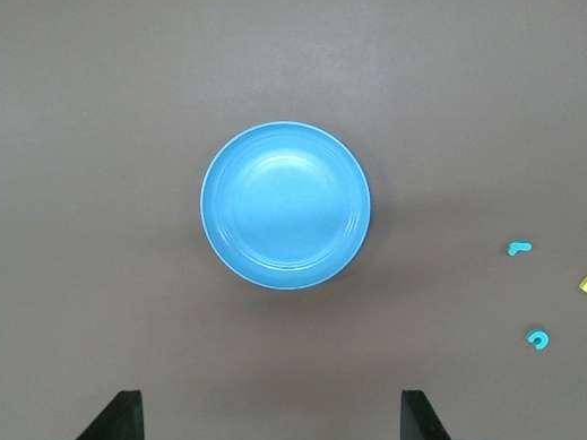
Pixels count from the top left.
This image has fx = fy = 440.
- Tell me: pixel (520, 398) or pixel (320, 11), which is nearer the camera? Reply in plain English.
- In the depth comparison of pixel (520, 398) and pixel (320, 11), the closer one is pixel (320, 11).
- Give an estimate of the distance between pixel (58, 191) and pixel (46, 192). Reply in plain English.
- Measured in 3D, the distance from pixel (58, 191) to pixel (46, 192) is 1.5 centimeters.
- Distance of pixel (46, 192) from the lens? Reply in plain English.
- Seen from the camera, pixel (46, 192) lies at a depth of 54.8 centimeters.
